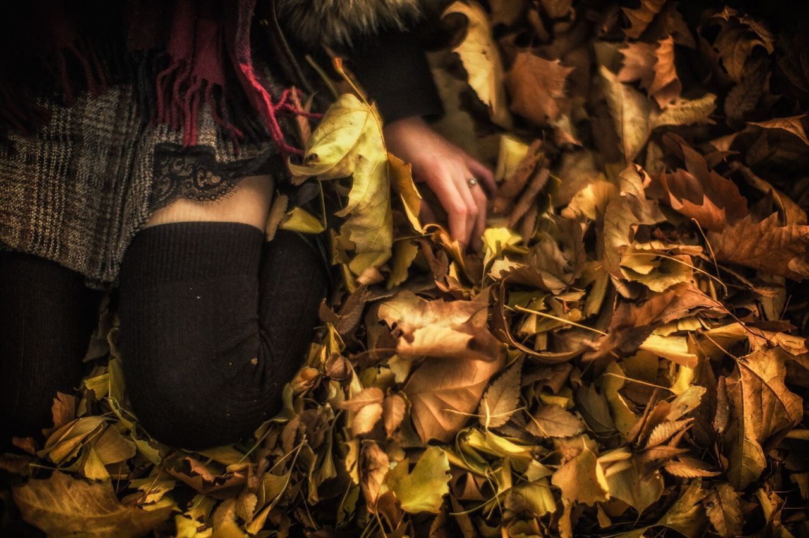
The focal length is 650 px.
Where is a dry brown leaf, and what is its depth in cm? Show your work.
Pixel: (757, 412)
Endpoints: (739, 488), (772, 349)
Span in the image = √((772 - 739)² + (488 - 349)²) = 143 px
Actual span ≈ 14.2 cm
Depth = focal length · actual span / span in the image = 650 · 14.2 / 143 = 64.5 cm
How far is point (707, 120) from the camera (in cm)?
76.9
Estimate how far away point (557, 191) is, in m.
0.75
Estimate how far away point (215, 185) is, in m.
0.69
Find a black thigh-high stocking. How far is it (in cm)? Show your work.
Pixel: (213, 326)
Endpoints: (170, 444), (253, 226)
Span in the image = √((253 - 170)² + (444 - 226)²) = 233 px
Actual span ≈ 25.6 cm
Depth = focal length · actual span / span in the image = 650 · 25.6 / 233 = 71.4 cm
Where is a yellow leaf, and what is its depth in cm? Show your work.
Pixel: (369, 174)
Endpoints: (340, 97), (375, 265)
Span in the image = √((375 - 340)² + (265 - 97)²) = 172 px
Actual span ≈ 17.8 cm
Depth = focal length · actual span / span in the image = 650 · 17.8 / 172 = 67.3 cm
